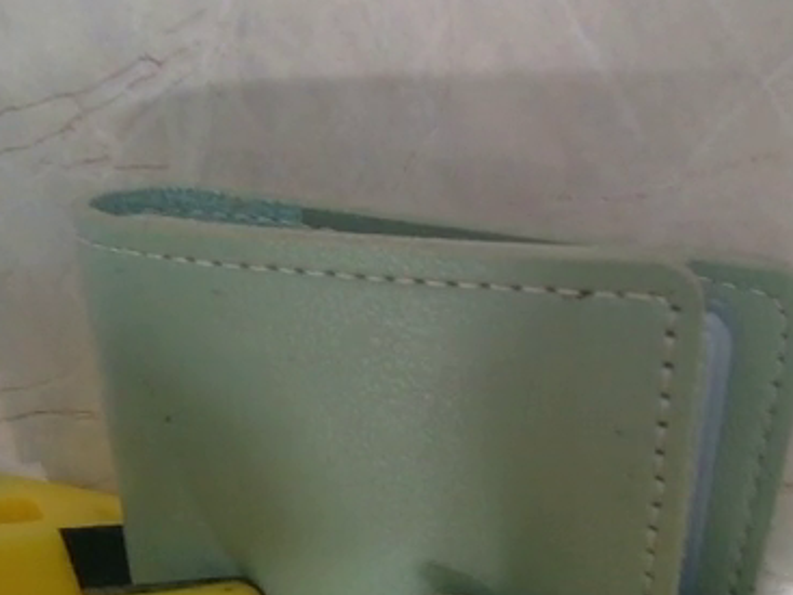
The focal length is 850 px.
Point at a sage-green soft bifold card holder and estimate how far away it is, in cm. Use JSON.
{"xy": [424, 429], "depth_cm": 8.7}
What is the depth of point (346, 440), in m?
0.091
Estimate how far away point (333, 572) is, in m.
0.101
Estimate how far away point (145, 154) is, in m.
0.104
